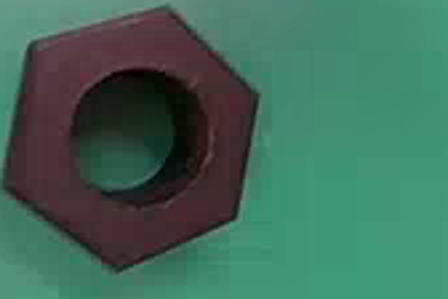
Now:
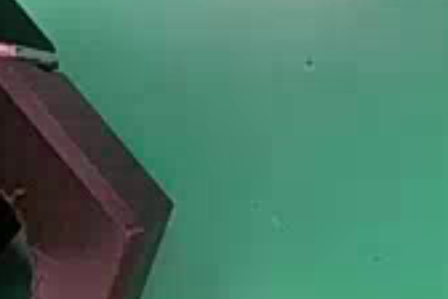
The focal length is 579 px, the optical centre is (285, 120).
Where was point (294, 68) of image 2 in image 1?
out of view
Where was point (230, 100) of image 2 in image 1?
out of view
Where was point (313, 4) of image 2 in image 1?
out of view
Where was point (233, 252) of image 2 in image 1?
[275, 83]
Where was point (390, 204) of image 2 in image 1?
[364, 38]
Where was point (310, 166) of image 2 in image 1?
[311, 19]
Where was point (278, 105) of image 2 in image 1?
out of view
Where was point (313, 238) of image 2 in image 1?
[322, 67]
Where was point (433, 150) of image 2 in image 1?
out of view
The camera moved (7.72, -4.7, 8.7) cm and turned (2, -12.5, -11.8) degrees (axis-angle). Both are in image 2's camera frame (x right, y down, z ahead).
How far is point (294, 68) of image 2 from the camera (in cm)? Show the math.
Match in image 1: out of view, so can't triangulate
Estimated depth ≈ 19.7 cm
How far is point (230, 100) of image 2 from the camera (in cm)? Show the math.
Match in image 1: out of view, so can't triangulate
Estimated depth ≈ 19.2 cm
